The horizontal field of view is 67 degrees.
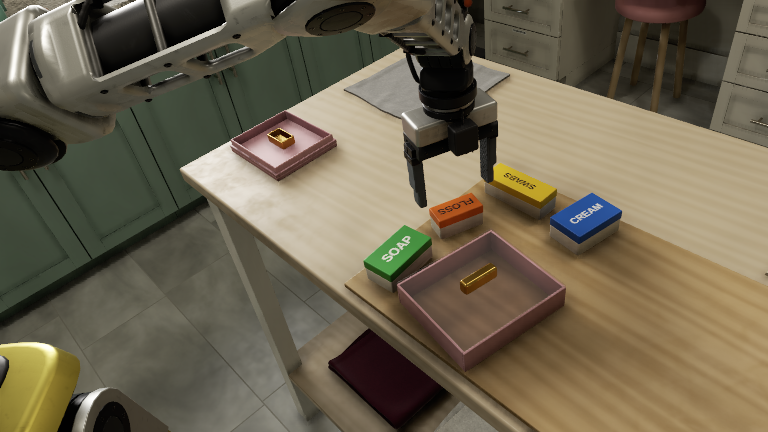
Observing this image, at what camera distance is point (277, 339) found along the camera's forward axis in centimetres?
136.0

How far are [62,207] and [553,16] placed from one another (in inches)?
78.21

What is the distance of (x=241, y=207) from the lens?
0.958 metres

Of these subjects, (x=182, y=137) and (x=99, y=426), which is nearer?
(x=99, y=426)

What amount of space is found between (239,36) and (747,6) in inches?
78.66

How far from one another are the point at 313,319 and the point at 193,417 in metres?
0.446

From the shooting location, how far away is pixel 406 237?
2.577 ft

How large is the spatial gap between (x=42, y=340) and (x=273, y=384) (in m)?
0.858

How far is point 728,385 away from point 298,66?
2.033m

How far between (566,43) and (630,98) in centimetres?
38.0

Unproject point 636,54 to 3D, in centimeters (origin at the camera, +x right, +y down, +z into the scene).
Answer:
(108.4, -69.4, 251.1)

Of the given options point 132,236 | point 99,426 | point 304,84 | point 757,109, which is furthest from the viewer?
point 304,84

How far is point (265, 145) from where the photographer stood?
1.077 meters

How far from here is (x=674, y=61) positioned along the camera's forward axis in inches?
103.33

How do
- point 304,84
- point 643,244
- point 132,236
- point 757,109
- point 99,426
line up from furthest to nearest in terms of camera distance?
point 304,84 > point 132,236 > point 757,109 > point 643,244 > point 99,426

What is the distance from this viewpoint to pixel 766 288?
689 millimetres

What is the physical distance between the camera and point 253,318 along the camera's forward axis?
1893 millimetres

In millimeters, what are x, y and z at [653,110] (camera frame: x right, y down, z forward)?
(1098, -430, 2382)

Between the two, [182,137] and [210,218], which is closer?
[182,137]

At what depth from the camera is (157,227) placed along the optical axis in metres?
2.305

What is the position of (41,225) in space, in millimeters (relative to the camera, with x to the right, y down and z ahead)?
(-1126, 31, 1921)

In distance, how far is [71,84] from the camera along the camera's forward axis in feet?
1.366
